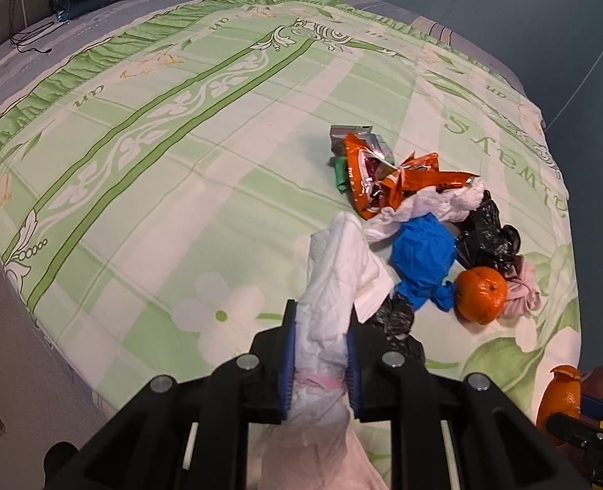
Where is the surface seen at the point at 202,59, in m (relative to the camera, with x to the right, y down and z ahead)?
(-0.181, -0.324, 0.399)

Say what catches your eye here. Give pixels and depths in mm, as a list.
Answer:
- white tissue (336, 292): 101 mm

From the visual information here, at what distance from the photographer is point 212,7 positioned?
562mm

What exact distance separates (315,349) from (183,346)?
0.134 metres

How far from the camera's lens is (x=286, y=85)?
1.265ft

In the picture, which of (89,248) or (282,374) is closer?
(282,374)

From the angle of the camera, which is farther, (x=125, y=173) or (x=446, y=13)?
(x=446, y=13)

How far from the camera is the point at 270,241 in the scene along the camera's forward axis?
0.797ft

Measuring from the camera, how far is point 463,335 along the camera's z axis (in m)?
0.227

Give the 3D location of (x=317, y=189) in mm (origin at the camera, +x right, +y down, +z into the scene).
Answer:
(16, -56, 284)

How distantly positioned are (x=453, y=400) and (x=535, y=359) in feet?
0.938

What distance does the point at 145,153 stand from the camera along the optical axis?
0.270 m

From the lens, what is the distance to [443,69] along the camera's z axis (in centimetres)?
54.8

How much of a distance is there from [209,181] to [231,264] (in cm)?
9.3

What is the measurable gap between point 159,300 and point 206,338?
48 millimetres

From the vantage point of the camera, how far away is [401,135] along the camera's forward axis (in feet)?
1.202

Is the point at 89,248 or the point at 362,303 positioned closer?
the point at 362,303

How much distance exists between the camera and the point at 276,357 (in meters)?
0.081
